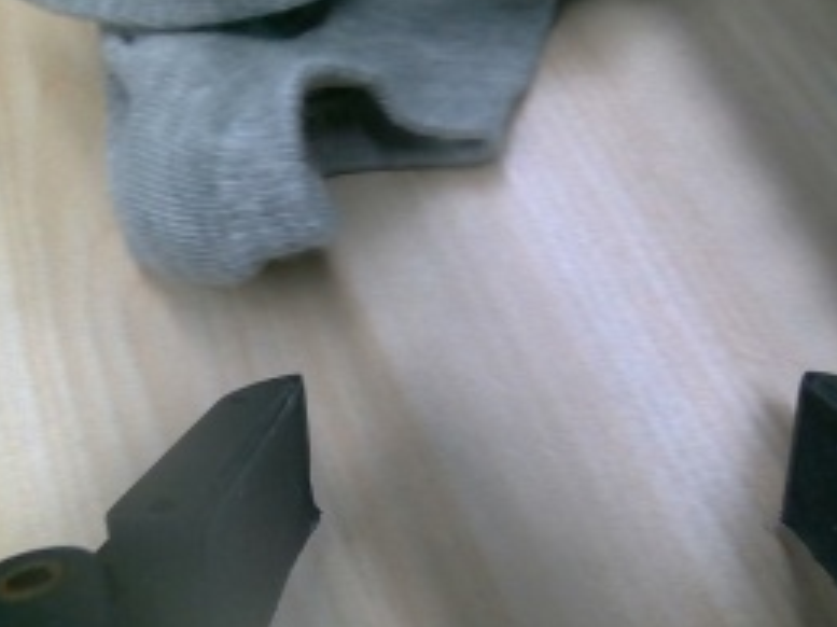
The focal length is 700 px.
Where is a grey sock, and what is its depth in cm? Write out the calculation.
Pixel: (370, 79)
Edges: (112, 164), (518, 98)
Size in pixels = √((518 - 112)² + (164 - 98)²) = 411 px
Actual size ≈ 6.6 cm
Depth = focal length · actual size / size in pixels = 700 · 6.6 / 411 = 11.2 cm
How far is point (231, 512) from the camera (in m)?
0.069
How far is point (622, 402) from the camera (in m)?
0.111
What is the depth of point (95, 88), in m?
0.136
